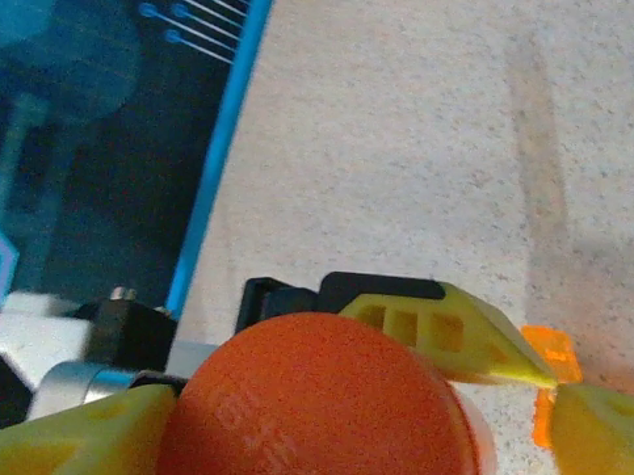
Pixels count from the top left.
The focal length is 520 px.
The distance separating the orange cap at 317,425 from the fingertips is 1.7 centimetres.
